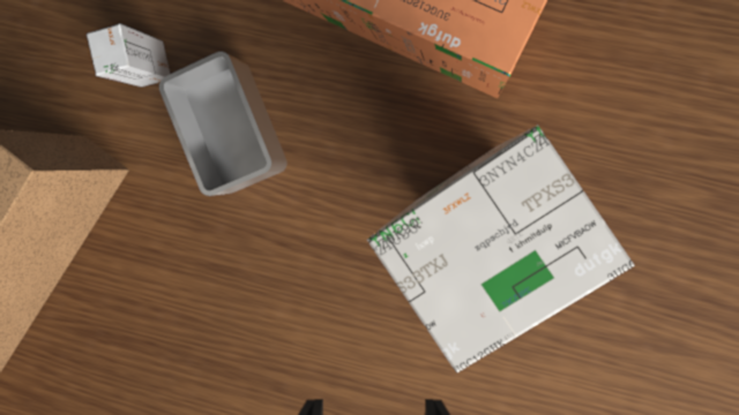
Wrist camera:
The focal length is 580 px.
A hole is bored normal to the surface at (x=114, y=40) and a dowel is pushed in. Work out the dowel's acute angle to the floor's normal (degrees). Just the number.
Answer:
1
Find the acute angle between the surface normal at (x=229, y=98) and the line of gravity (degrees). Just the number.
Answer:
0
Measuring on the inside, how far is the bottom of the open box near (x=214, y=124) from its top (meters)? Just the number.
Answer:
0.028
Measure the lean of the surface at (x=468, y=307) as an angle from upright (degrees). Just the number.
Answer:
90
